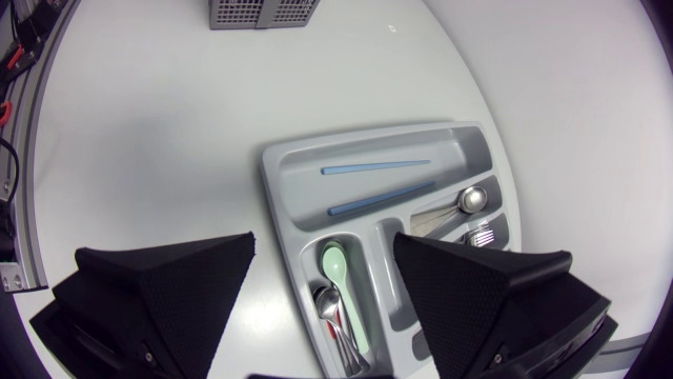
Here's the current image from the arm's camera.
sensor-to-pale green spoon at pixel x=337, y=267 distance: 221 millimeters
nearer the camera, the spot at x=523, y=146 or the tray at pixel x=276, y=200: the tray at pixel x=276, y=200
direct distance the tray at pixel x=276, y=200–the pale green spoon at pixel x=337, y=267: 89 millimeters
the spot at x=260, y=187 depth value: 227 millimeters
depth of the spot at x=405, y=40: 413 millimeters
estimated depth of the spot at x=441, y=350: 60 millimeters
far object the spot at x=250, y=241 vs the spot at x=169, y=68: the spot at x=169, y=68
